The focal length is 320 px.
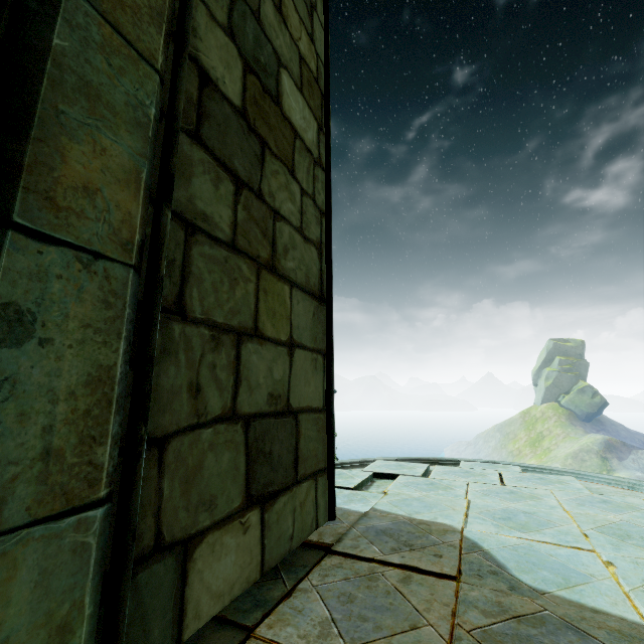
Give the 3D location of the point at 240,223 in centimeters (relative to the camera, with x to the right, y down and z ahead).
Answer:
(-51, -62, 204)

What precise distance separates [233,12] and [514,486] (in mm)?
5548

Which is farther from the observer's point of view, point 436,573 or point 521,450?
point 521,450

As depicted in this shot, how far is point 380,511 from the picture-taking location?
3.17 m

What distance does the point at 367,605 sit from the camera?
1762 mm

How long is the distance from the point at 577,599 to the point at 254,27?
4.32 m

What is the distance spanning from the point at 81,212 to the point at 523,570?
10.3ft

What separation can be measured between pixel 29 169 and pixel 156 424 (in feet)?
3.29

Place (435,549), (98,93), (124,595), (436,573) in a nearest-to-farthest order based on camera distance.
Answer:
(124,595) < (98,93) < (436,573) < (435,549)

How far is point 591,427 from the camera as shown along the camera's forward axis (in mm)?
57469

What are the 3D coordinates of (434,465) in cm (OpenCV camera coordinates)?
(204, 261, 586)

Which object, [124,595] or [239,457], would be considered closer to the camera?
[124,595]

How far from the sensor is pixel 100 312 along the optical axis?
116 cm

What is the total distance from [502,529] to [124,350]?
10.6 ft

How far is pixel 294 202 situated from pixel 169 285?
5.14ft

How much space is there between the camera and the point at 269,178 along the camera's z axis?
242 cm

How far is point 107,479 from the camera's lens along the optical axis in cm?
114

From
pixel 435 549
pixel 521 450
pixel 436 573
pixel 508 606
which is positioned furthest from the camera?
pixel 521 450

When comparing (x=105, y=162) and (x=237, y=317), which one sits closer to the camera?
(x=105, y=162)

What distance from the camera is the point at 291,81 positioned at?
9.56ft

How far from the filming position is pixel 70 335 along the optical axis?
1.07 metres

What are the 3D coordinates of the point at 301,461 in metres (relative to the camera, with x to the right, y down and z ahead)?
(-0.15, 1.05, 2.42)

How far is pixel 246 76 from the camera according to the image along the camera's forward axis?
227 cm
